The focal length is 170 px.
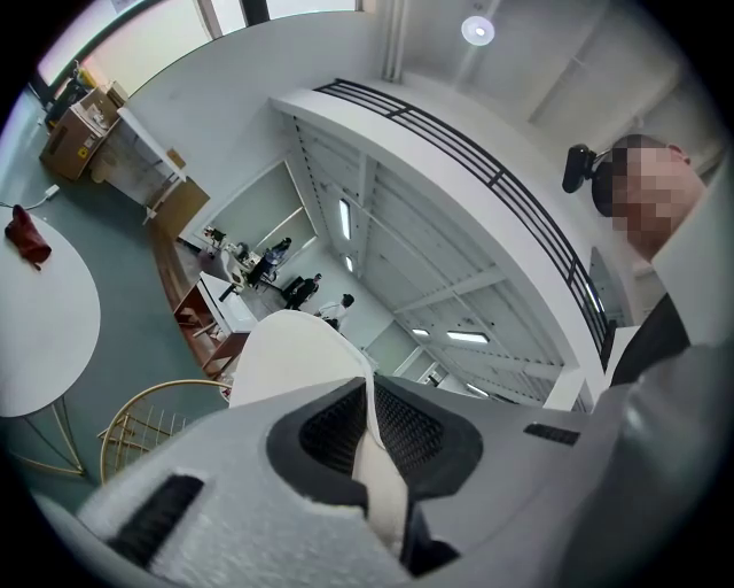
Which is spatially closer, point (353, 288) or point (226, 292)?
point (226, 292)

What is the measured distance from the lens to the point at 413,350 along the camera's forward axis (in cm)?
490.6

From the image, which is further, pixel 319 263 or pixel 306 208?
pixel 319 263

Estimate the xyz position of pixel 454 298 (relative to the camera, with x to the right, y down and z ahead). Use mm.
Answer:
(1502, 83, 2785)

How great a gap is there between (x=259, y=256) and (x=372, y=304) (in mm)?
3583

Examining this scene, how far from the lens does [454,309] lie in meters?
3.076

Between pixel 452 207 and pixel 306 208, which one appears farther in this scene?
pixel 306 208

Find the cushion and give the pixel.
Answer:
(291,358)

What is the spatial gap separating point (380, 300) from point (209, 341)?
14.142 ft

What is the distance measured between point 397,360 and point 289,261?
4.487m

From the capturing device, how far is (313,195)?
420.0 centimetres

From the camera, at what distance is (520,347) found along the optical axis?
6.969ft

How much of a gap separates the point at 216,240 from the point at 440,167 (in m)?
4.135

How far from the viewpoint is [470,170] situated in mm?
1500

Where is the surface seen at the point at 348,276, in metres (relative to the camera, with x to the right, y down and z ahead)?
(-0.577, -0.510, 5.131)

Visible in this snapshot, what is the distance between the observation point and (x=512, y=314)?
185.9 centimetres

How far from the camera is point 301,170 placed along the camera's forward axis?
3.227 meters

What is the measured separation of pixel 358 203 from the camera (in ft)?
8.204
